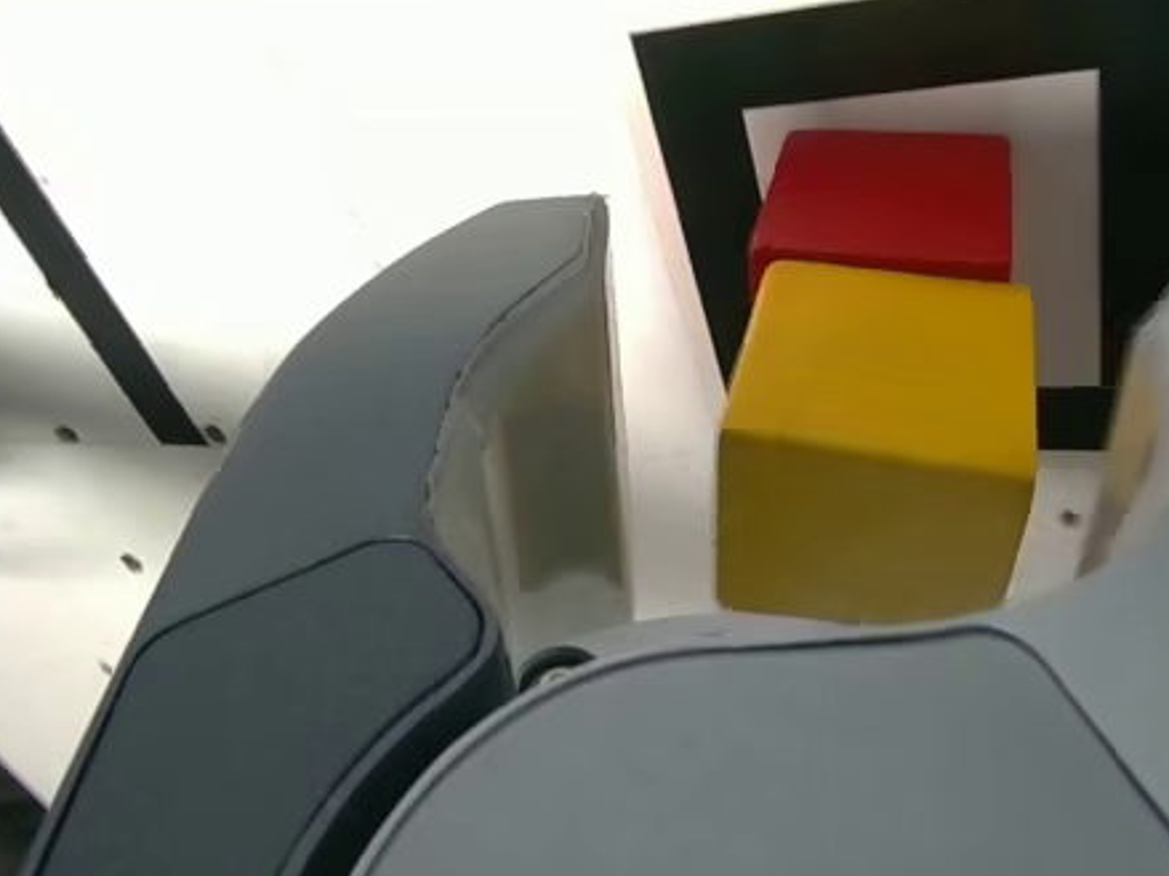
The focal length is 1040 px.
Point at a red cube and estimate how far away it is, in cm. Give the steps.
Location: (874, 201)
Opposite edges: (762, 213), (1010, 213)
Apparent span = 1010 - 762 = 248 px
Physical span: about 4.0 cm
Depth = focal length * physical span / apparent span = 1040 * 4.0 / 248 = 16.8 cm
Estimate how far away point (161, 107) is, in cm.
24.2
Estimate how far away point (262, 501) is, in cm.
8.0
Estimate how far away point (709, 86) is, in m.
0.197
